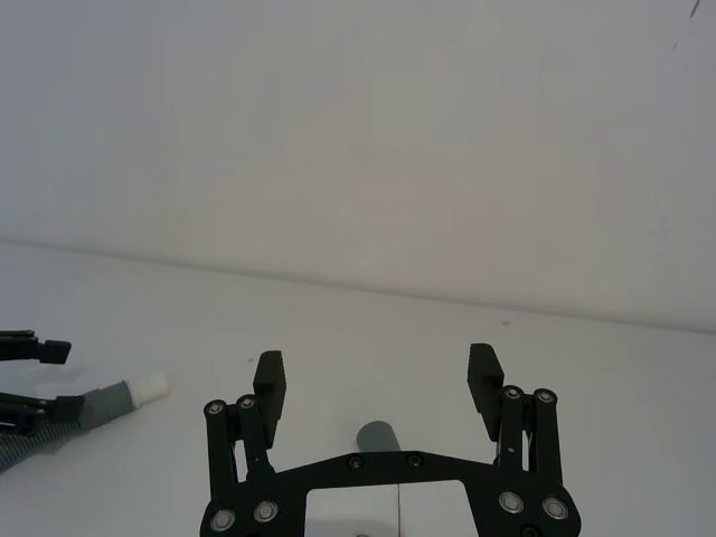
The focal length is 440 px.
Is pixel column 615, row 192 in excess of 300 millimeters from the lens?
Options: Yes | No
Yes
Pixel column 614, row 516: less than 600 millimeters from camera?
Options: No | Yes
Yes
Which is the far one, pixel column 91, row 232 or pixel column 574, row 284?
Options: pixel column 574, row 284 | pixel column 91, row 232
pixel column 91, row 232
